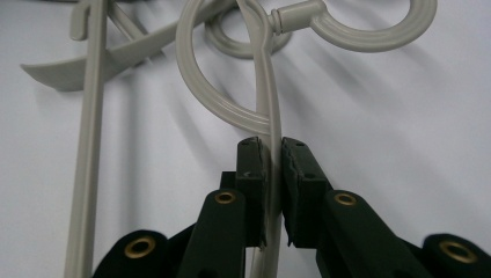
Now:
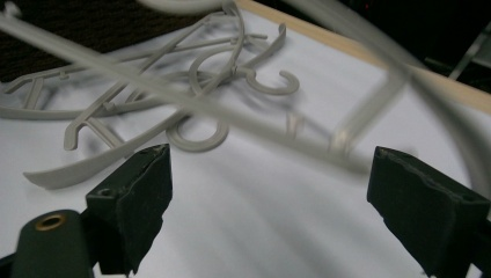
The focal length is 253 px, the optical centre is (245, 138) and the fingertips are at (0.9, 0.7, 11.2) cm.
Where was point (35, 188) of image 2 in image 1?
[43, 88]
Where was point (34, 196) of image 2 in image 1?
[43, 97]
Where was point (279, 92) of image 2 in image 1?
out of view
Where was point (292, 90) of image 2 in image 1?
out of view
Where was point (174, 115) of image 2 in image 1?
[214, 1]
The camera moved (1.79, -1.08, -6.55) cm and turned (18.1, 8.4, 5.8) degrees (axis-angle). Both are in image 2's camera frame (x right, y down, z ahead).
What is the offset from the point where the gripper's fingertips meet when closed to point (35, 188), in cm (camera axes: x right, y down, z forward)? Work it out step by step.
In image 1: (43, 88)
Lens distortion: small
Without the rotation = (43, 88) rotated by (-18.1, -8.4, -5.8) degrees = (-27, 193)
Shift in x = -27 - 35 = -62 px
Pixels from centre = -27 - 245 = -272 px
Depth = (focal length * move right - pixels from centre * move ahead) / shift = (253 * 1.79 - (-272) * (-6.55)) / (-62) = (452.87 - 1781.6) / (-62) = -1328.73 / (-62) = 21.4 cm
Right of the camera: about -18.0 cm
Down from the camera: about 4.2 cm
From the fingertips = (right, down, depth) - fingertips = (-18.0, 4.2, 21.4) - (0.9, 0.7, 11.2) = (-18.9, 3.5, 10.2) cm
Between the fingers? no
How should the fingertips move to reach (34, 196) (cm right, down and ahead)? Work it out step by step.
In image 1: (43, 97)
Lens distortion: small
Without the rotation = (43, 97) rotated by (-18.1, -8.4, -5.8) degrees = (-29, 204)
Shift in x = -29 - 34 = -63 px
Pixels from centre = -29 - 245 = -274 px
Depth = (focal length * move right - pixels from centre * move ahead) / shift = (253 * 1.79 - (-274) * (-6.55)) / (-63) = (452.87 - 1794.7) / (-63) = -1341.83 / (-63) = 21.3 cm
Right of the camera: about -18.0 cm
Down from the camera: about 4.9 cm
From the fingertips = (right, down, depth) - fingertips = (-18.0, 4.9, 21.3) - (0.9, 0.7, 11.2) = (-18.9, 4.2, 10.1) cm
Between the fingers? no
